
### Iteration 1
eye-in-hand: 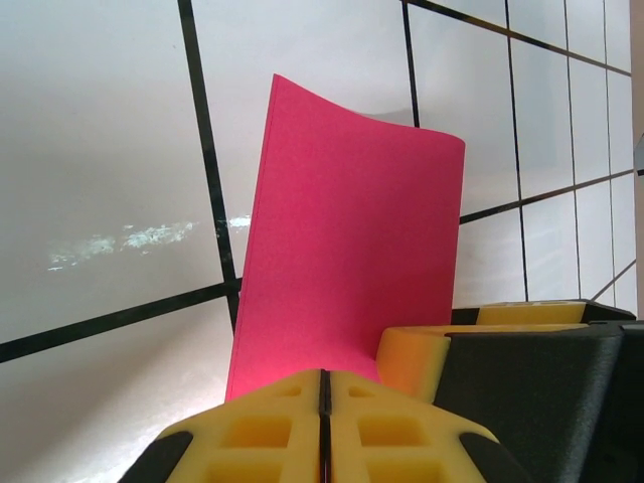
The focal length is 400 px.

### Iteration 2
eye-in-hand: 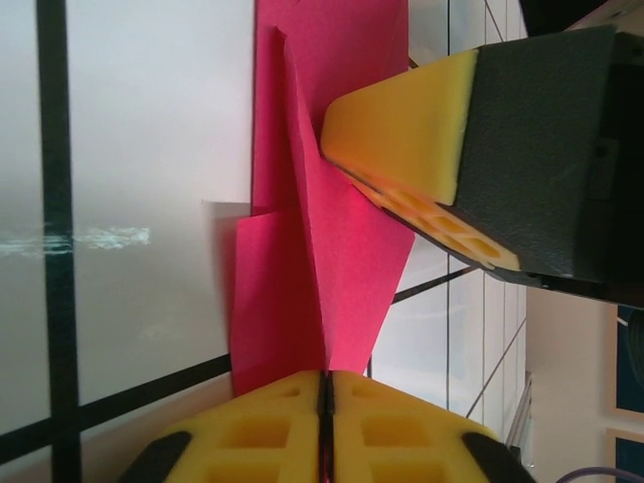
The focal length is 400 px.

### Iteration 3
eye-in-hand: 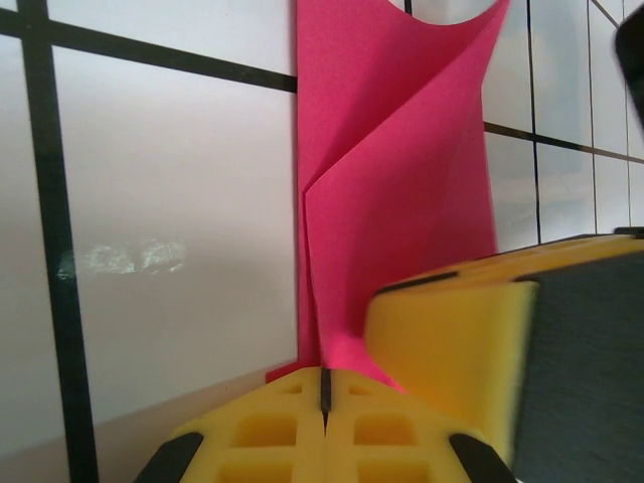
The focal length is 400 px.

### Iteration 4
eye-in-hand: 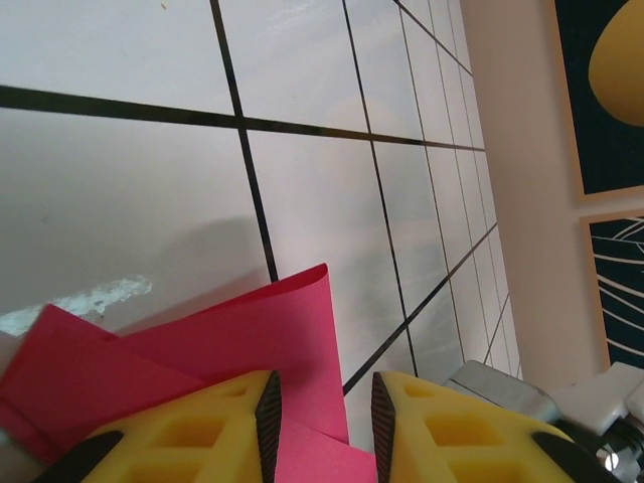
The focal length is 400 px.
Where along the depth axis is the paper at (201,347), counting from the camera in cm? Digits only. 8.8
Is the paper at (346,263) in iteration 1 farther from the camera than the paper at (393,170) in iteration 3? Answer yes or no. yes
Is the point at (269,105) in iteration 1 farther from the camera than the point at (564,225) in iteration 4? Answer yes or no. no
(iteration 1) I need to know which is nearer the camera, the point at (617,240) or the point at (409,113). point at (409,113)
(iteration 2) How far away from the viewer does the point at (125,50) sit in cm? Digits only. 6.6
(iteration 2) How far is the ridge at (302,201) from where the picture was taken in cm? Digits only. 9.9
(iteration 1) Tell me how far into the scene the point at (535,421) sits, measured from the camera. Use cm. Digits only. 9.3
